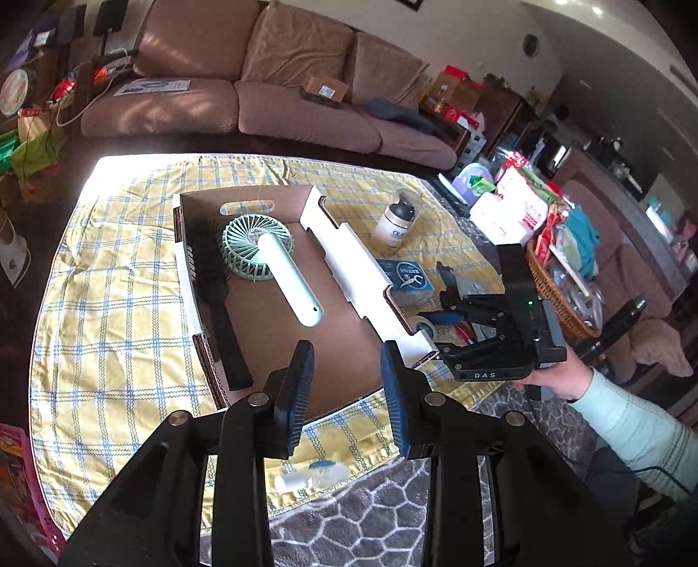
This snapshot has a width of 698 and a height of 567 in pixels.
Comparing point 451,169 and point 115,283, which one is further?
point 451,169

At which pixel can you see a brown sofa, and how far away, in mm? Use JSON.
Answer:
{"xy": [262, 87], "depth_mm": 924}

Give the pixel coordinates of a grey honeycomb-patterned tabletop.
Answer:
(371, 524)

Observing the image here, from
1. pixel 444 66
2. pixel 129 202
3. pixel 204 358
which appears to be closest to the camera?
pixel 204 358

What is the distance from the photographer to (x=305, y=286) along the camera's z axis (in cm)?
23.6

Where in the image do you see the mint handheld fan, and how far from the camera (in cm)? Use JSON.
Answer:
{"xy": [284, 271], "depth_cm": 23.9}

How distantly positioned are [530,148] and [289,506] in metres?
3.55

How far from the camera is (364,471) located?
0.19 metres

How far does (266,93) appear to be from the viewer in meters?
0.88

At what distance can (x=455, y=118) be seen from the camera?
1.77 metres

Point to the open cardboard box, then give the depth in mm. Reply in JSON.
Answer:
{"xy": [349, 257], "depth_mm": 294}

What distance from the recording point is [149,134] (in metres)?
0.62

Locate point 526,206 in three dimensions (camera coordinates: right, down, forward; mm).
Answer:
(492, -205, 600)

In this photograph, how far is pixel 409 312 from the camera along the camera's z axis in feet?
1.13

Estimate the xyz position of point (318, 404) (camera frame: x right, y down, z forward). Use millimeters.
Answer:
(-25, 108, 217)

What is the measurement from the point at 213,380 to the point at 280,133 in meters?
0.96

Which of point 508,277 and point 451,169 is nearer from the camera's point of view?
point 508,277

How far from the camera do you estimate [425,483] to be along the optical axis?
0.20 meters

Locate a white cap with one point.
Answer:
(292, 482)

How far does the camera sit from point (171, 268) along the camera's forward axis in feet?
0.81

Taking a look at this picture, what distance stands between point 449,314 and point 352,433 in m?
0.18

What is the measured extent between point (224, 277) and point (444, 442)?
0.26 meters
